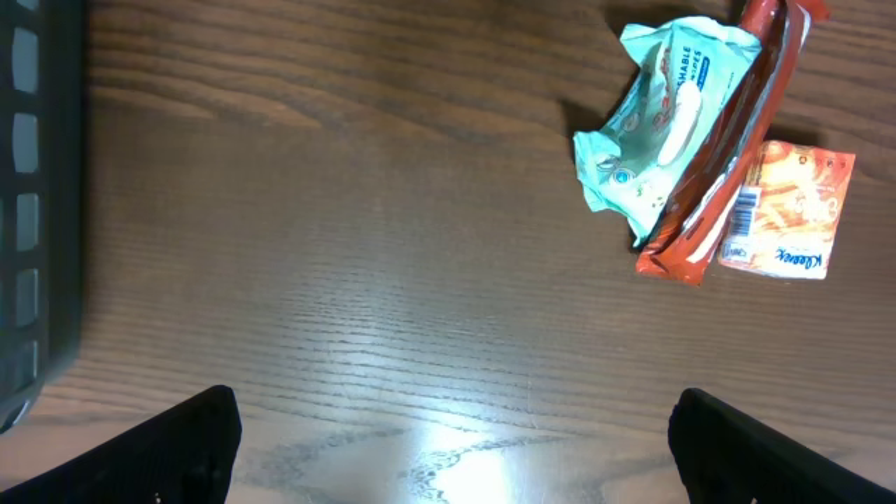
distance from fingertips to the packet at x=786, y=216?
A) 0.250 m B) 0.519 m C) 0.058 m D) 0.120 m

A)

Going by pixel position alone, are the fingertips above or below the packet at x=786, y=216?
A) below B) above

A)

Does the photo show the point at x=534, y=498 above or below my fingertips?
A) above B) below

B)

